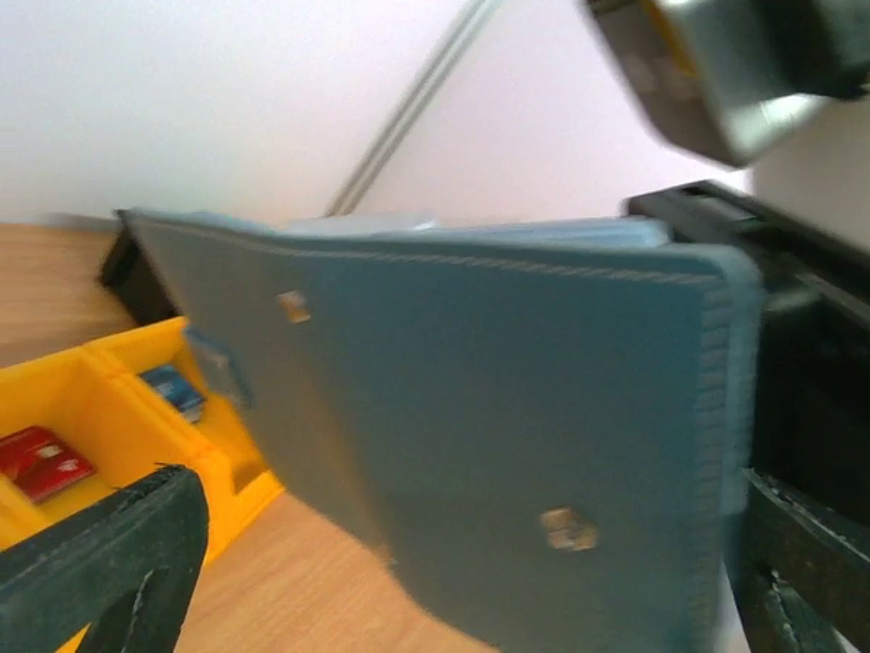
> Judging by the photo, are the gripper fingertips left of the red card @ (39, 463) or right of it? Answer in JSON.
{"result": "right"}
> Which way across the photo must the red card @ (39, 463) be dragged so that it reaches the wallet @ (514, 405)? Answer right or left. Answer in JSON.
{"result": "right"}
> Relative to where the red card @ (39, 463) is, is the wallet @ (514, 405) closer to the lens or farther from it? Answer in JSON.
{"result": "closer"}
